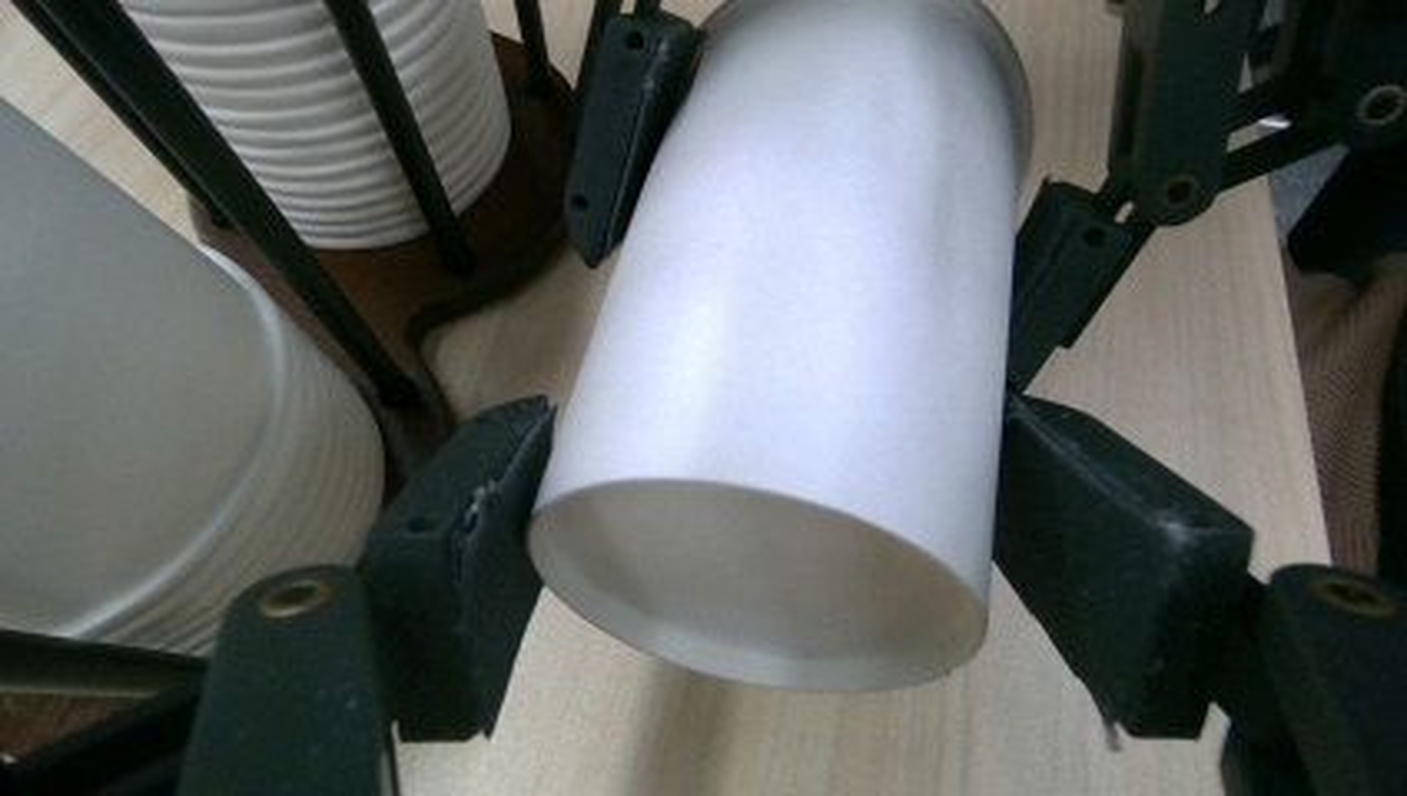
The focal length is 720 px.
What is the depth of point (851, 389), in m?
0.069
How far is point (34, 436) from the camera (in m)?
0.083
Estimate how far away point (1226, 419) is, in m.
0.180
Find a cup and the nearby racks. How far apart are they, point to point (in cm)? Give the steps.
Cup: at (798, 369), depth ≈ 6.9 cm
Nearby racks: at (313, 300), depth ≈ 12.9 cm
Offset in the image plane ≈ 8.1 cm
Depth offset = 12.9 - 6.9 = 6.0 cm
Total distance = sqrt(offset in the image plane^2 + depth offset^2) = sqrt(8.1^2 + 6.0^2) = 10.1 cm
